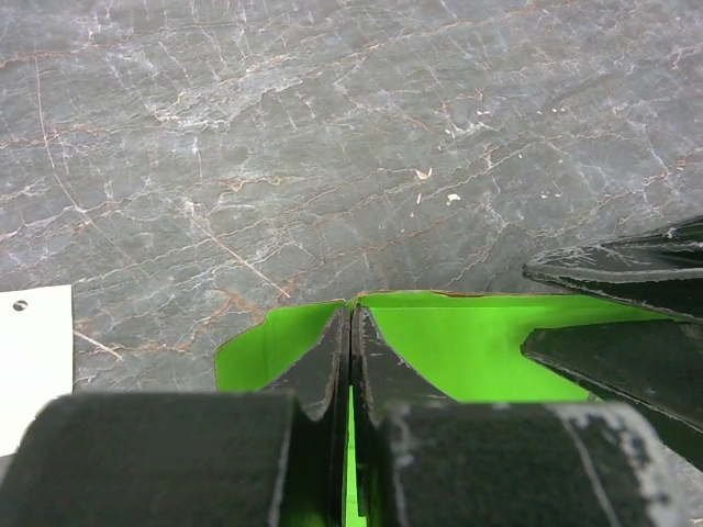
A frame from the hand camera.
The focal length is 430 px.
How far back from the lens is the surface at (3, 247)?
224 mm.
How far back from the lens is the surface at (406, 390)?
82 mm.
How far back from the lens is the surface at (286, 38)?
302 mm.
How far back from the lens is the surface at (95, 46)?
276 mm.
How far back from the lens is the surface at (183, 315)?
225 mm.
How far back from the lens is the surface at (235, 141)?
267 mm.
